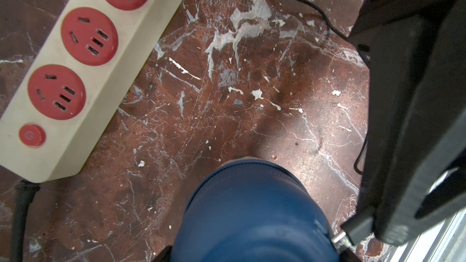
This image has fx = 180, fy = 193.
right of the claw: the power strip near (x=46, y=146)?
no

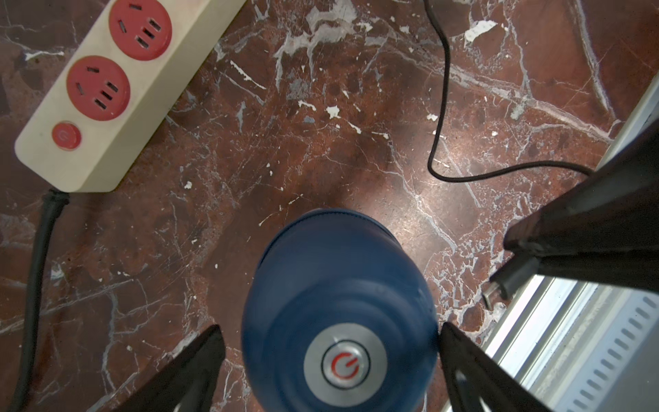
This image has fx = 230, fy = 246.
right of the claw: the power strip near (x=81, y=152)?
no

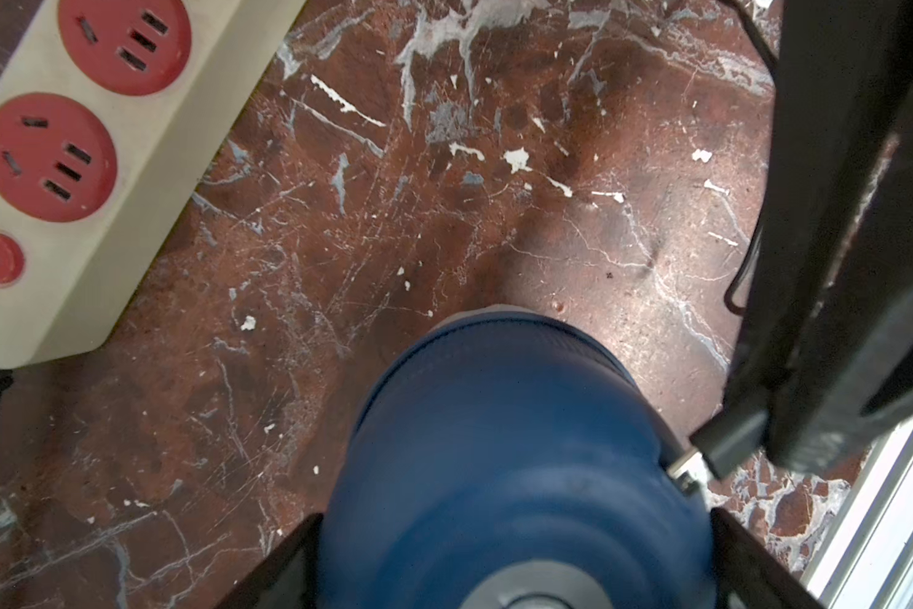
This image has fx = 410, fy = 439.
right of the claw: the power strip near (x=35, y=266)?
no

